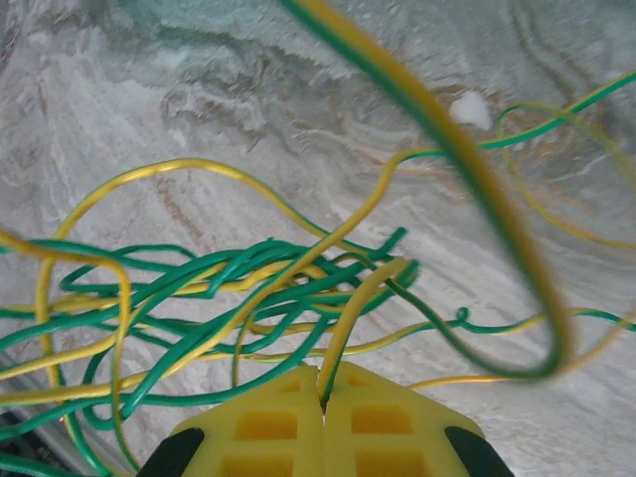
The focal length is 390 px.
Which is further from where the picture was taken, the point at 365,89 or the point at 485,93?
the point at 365,89

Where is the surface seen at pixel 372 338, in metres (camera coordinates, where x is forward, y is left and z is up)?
(0.205, -0.028, -0.052)

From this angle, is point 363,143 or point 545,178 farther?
point 363,143

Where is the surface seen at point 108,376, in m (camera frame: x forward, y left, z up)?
(0.314, 0.172, -0.112)

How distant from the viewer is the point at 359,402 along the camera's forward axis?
73mm

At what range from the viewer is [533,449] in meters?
0.166

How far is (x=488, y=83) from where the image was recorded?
0.595 ft

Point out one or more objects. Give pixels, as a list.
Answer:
- cables (231,272)

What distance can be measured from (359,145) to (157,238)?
172mm

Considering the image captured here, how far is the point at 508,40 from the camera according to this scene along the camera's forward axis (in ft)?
0.583

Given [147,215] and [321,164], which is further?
[147,215]

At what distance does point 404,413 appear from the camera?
0.230 ft

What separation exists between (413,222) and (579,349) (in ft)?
0.292

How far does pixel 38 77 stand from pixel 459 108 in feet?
1.384

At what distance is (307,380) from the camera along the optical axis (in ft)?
0.274

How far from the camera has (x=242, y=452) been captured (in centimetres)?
5.9

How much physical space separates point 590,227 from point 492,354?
0.225 feet

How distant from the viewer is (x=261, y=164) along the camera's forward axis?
0.245 metres
